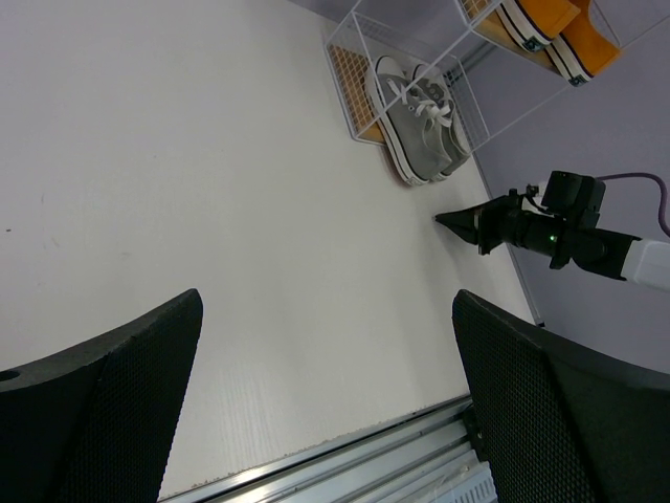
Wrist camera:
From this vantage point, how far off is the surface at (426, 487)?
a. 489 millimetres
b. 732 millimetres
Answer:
a
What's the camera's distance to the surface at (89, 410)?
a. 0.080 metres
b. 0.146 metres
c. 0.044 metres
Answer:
a
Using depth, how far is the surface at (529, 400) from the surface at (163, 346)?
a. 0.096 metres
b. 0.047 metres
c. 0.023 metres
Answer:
a
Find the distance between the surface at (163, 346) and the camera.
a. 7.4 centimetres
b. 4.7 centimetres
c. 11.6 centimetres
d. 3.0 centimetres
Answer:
c
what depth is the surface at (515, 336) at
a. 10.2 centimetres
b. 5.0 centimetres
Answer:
a
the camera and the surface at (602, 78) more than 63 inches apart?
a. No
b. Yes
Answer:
a
